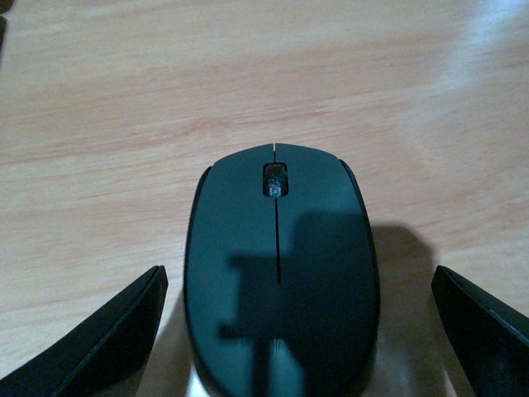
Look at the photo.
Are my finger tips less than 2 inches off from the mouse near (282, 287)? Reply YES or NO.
YES
